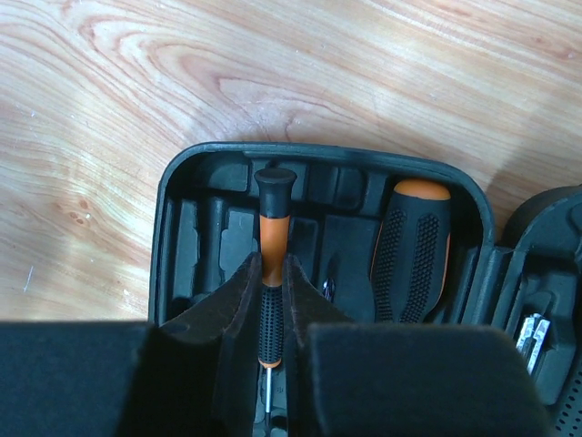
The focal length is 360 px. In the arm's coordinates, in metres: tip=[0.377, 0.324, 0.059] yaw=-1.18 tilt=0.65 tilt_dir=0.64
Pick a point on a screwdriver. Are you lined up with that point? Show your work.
Screwdriver: pixel (411, 252)
Going straight down, the gripper lands at: (273, 262)
Error right in the image ≈ 0.057 m
Error up in the image ≈ 0.006 m
Image right, in the arm's axes = (cos(yaw), sin(yaw)) = (cos(-1.18), sin(-1.18)) = (0.381, -0.925)
Image up, in the arm's axes = (-sin(yaw), cos(yaw)) = (0.925, 0.381)
Move = error right × image right + error up × image up = 0.057 × (0.381, -0.925) + 0.006 × (0.925, 0.381) = (0.027, -0.050) m
New position = tip + move = (0.377, 0.324) + (0.027, -0.050) = (0.404, 0.274) m
Distance to move = √(0.027² + (-0.050)²) = 0.057 m
Lined up (within 0.02 m)? 0.057 ≥ 0.02, so no
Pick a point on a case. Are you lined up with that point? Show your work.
Case: pixel (500, 282)
Going straight down, the gripper lands at: (273, 262)
Error right in the image ≈ 0.092 m
Error up in the image ≈ -0.004 m
Image right, in the arm's axes = (cos(yaw), sin(yaw)) = (cos(-1.18), sin(-1.18)) = (0.381, -0.925)
Image up, in the arm's axes = (-sin(yaw), cos(yaw)) = (0.925, 0.381)
Move = error right × image right + error up × image up = 0.092 × (0.381, -0.925) + (-0.004) × (0.925, 0.381) = (0.031, -0.087) m
New position = tip + move = (0.377, 0.324) + (0.031, -0.087) = (0.408, 0.237) m
Distance to move = √(0.031² + (-0.087)²) = 0.092 m
Lined up (within 0.02 m)? 0.092 ≥ 0.02, so no
